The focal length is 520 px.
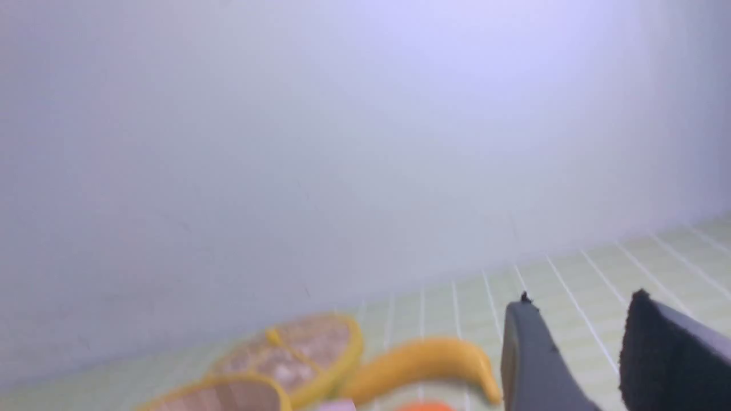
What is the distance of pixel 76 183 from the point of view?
0.789m

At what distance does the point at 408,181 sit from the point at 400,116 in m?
0.097

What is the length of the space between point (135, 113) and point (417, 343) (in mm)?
516

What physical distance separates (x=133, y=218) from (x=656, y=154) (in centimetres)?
77.5

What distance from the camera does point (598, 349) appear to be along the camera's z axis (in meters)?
0.534

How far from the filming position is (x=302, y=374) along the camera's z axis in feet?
2.033

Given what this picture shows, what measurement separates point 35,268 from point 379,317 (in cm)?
56.5

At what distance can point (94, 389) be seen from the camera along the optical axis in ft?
2.597

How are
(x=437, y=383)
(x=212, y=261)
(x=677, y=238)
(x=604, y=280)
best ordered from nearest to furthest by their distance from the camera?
1. (x=437, y=383)
2. (x=604, y=280)
3. (x=677, y=238)
4. (x=212, y=261)

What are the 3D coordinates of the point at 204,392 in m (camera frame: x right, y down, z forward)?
(-0.187, 0.193, 0.566)

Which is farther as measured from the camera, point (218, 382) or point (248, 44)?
point (248, 44)

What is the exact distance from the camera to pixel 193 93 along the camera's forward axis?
73.5 cm

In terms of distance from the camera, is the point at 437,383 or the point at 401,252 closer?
the point at 437,383

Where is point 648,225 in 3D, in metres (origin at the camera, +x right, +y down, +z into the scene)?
(0.395, 0.014, 0.756)

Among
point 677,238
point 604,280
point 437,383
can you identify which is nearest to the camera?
point 437,383

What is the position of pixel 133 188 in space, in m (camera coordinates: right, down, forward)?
(-0.367, -0.040, 0.786)

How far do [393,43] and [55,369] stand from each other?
2.572ft

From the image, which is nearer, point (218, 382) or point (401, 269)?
point (218, 382)

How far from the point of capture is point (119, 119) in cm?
75.3

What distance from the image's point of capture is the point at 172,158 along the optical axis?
76.8 centimetres

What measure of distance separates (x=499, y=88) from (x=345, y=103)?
0.214 meters

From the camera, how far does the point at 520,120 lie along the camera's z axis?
0.724m

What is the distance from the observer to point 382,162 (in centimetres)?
75.3
